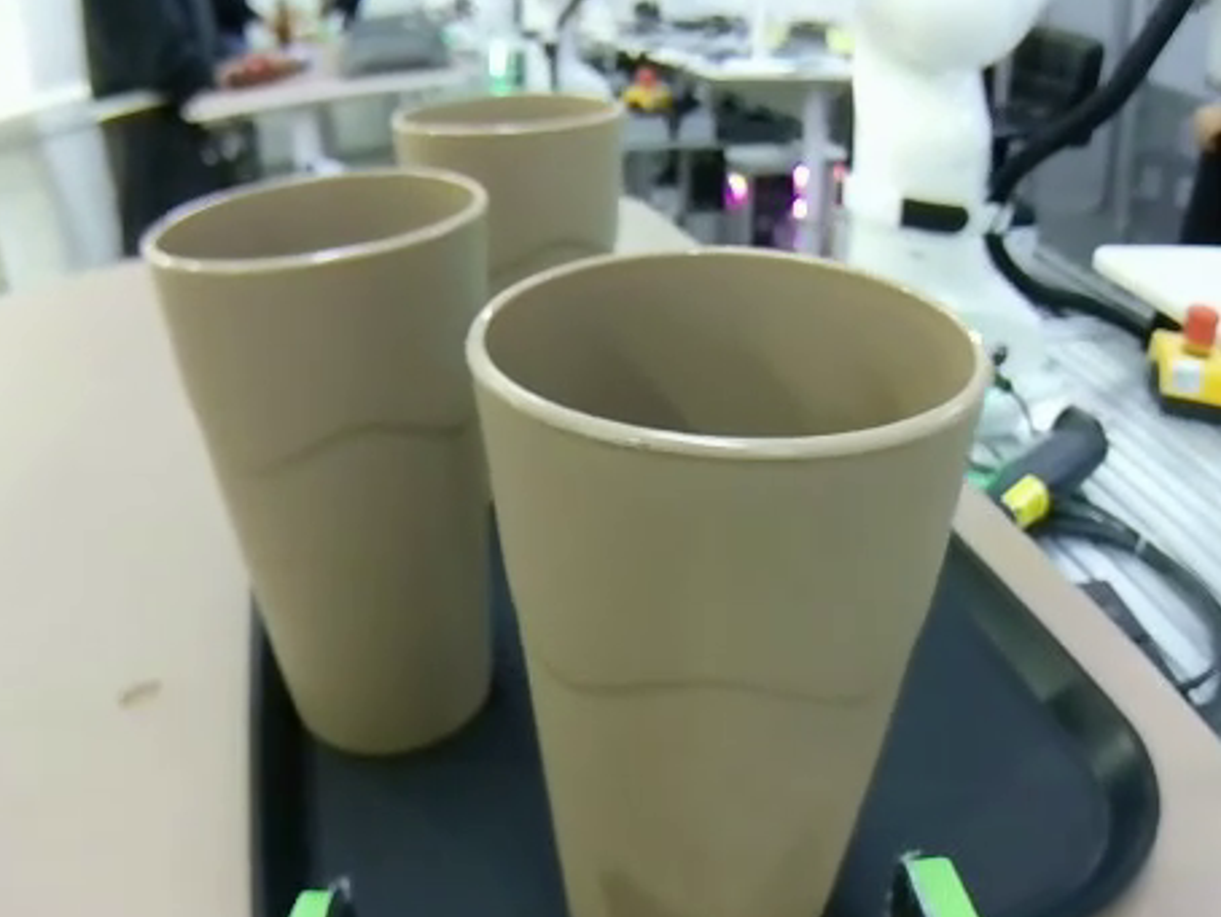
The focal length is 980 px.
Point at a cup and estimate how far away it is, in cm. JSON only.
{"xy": [705, 754], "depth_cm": 16.0}
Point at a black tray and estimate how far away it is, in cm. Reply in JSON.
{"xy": [1012, 773], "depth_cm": 27.7}
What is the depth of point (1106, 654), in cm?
31.9
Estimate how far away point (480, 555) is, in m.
0.279
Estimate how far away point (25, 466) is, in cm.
47.2
